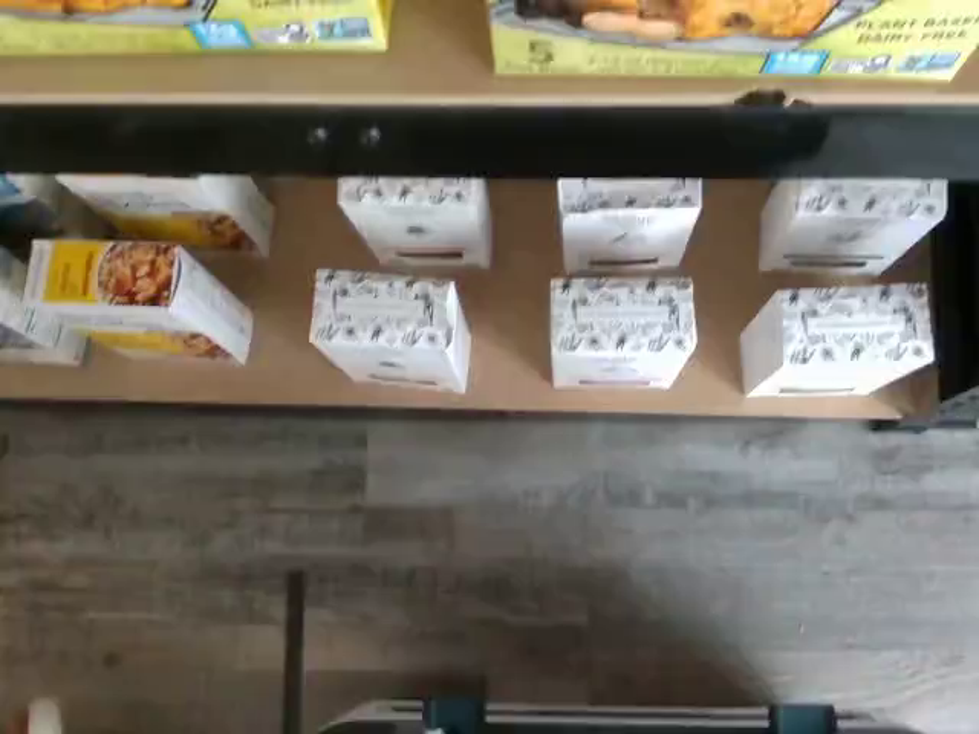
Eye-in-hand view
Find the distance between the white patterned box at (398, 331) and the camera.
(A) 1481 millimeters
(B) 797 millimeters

B

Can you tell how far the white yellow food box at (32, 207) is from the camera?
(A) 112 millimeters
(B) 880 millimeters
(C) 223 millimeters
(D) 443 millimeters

B

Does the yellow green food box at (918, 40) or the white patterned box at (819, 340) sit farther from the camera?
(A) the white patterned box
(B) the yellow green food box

A

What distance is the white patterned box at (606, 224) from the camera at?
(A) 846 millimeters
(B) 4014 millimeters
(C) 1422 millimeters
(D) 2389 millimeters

A

